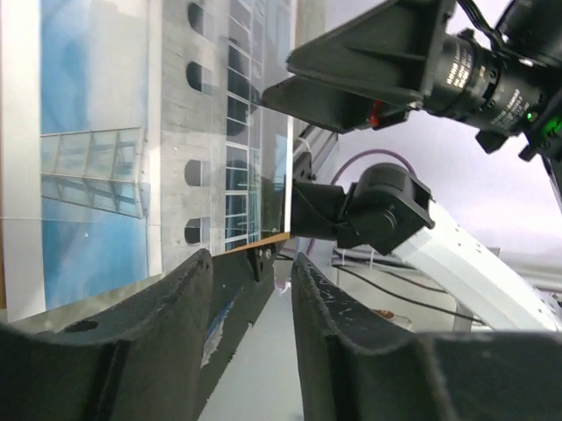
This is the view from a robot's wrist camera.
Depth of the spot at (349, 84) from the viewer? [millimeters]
228 millimeters

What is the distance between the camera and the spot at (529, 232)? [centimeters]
63.9 centimeters

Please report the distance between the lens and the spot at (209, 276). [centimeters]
14.5 centimeters

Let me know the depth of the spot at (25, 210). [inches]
5.4 inches

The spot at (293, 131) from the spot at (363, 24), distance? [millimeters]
246 millimeters

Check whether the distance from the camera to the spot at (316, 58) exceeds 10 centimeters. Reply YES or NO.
YES

